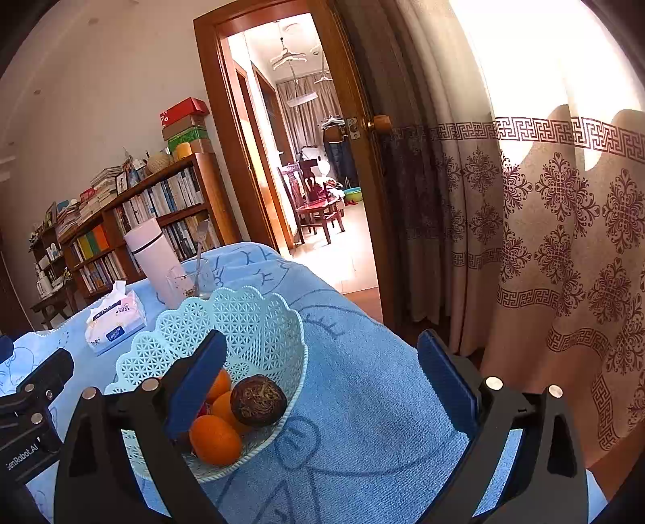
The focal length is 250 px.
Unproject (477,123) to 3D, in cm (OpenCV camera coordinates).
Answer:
(43.5, -38.7, 49.5)

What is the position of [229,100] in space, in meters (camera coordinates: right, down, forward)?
(-0.497, -0.915, 1.098)

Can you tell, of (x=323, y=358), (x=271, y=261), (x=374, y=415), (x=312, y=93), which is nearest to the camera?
(x=374, y=415)

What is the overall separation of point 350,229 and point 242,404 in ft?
9.50

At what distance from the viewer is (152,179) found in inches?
42.16

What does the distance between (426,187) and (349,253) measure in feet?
5.15

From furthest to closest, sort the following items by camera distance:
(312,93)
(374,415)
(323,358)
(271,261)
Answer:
(312,93)
(271,261)
(323,358)
(374,415)

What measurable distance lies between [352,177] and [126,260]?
12.801ft

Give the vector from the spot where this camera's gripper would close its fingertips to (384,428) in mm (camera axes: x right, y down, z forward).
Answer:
(42, 72, 4)

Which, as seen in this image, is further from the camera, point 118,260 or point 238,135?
point 118,260

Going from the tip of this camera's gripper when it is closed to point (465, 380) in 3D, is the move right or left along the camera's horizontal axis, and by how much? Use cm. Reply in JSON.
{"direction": "right", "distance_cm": 4.9}

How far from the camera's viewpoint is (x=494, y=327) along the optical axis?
1.777 ft

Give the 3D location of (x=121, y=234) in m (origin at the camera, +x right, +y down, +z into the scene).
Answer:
(-1.299, -0.197, 1.246)

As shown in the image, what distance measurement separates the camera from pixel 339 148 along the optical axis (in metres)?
4.15

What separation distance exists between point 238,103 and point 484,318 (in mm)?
1644

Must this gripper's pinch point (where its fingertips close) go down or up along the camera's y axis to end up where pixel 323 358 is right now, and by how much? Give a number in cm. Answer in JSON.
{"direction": "down", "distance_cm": 4.4}

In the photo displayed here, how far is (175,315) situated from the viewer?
0.833 ft

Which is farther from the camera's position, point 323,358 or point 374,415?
point 323,358

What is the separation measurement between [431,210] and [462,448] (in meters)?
0.91

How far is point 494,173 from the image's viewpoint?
547 millimetres

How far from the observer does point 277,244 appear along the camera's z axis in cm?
149.9

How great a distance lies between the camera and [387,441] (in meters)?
0.12

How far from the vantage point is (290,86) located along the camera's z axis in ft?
13.07

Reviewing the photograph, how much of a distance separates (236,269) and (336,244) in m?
2.27

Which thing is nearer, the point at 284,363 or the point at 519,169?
the point at 284,363

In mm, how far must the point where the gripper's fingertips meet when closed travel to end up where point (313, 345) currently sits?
96

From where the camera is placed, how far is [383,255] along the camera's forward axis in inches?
27.38
